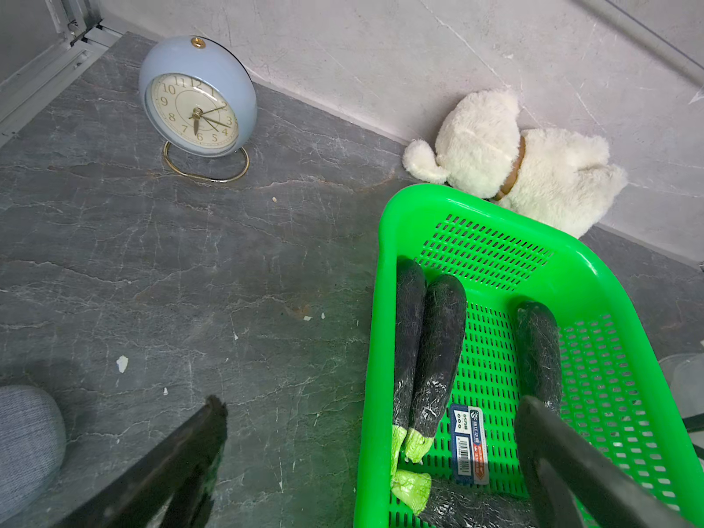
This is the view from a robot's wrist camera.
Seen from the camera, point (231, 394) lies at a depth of 0.23 meters.
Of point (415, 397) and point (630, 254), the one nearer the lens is point (415, 397).
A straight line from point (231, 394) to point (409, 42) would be 0.40 meters long.
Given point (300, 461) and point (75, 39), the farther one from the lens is point (75, 39).
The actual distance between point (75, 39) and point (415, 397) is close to 0.51 meters.
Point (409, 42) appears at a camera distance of 0.35 meters.
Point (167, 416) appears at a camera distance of 0.21 meters.
